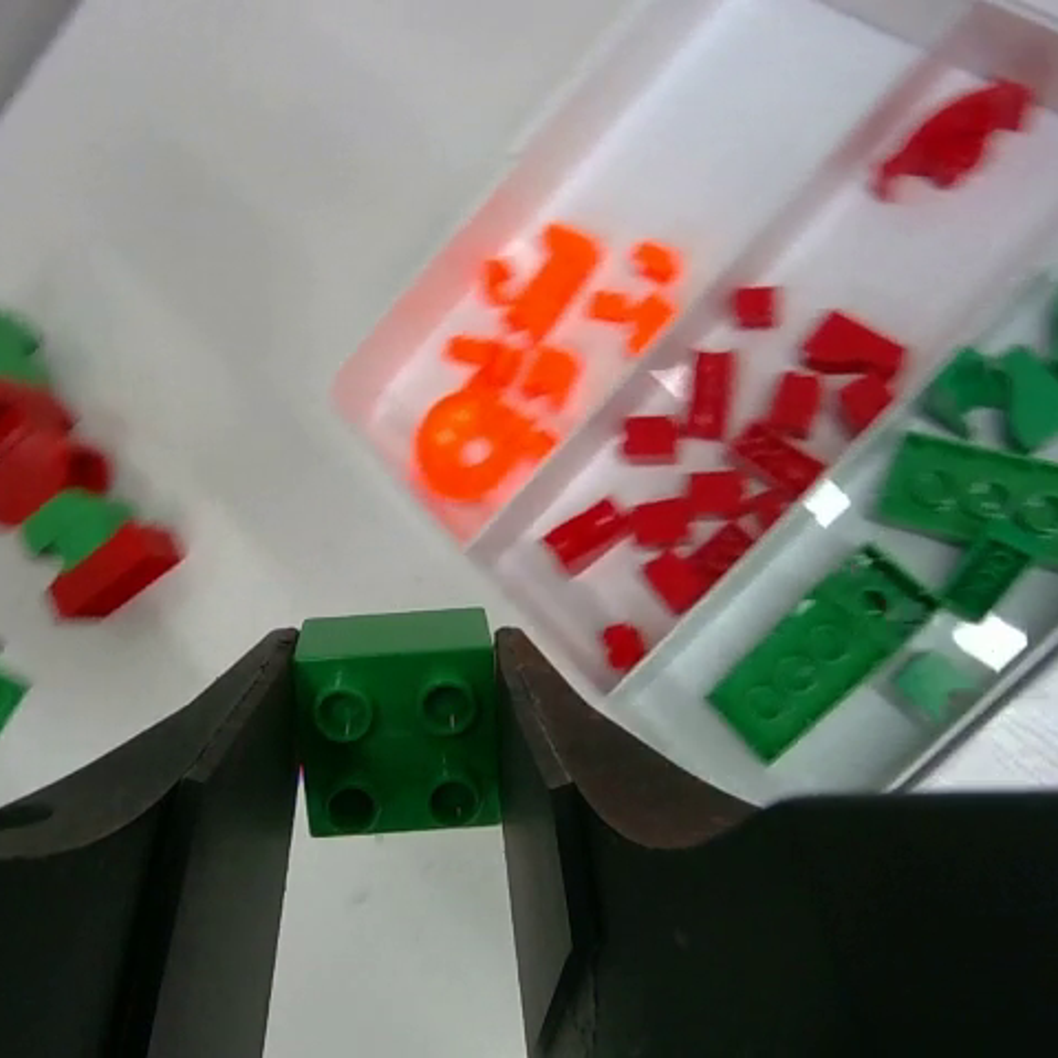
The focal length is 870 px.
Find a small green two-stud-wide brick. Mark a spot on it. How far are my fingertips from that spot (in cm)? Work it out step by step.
Where the fingertips would meet: pixel (401, 648), depth ≈ 14.9 cm
Small green two-stud-wide brick: pixel (395, 688), depth ≈ 13.3 cm
Forward = object depth - fingertip depth = 13.3 - 14.9 = -1.6 cm
Right of the fingertips ≈ 0.0 cm
Down from the fingertips ≈ 0.4 cm
Straight-line distance = √(forward² + right² + down²) = √((-1.6)² + 0.0² + 0.4²) = 1.6 cm
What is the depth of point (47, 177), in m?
0.553
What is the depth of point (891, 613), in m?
0.278
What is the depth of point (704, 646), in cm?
32.2
